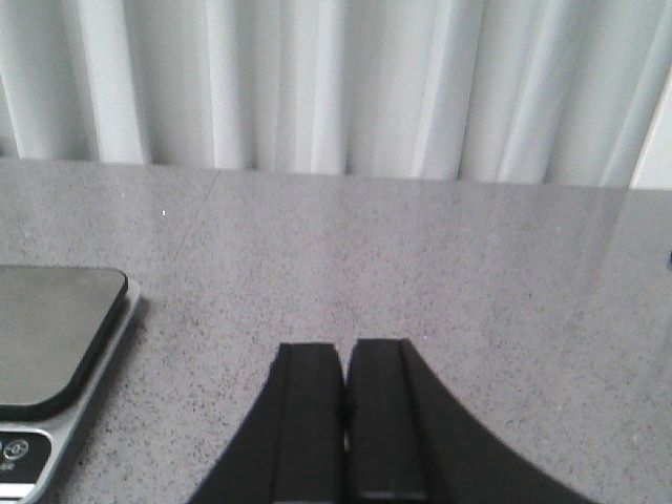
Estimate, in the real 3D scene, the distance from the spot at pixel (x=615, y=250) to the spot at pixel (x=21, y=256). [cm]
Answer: Looks like 60.6 cm.
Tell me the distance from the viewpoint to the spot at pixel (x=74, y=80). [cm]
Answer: 68.3 cm.
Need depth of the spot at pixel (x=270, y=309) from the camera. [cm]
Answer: I'd estimate 44.2 cm.
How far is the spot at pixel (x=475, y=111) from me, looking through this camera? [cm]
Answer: I'd say 70.1 cm.
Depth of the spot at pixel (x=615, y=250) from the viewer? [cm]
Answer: 56.6 cm.
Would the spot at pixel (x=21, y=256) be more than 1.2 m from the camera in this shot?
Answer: No.
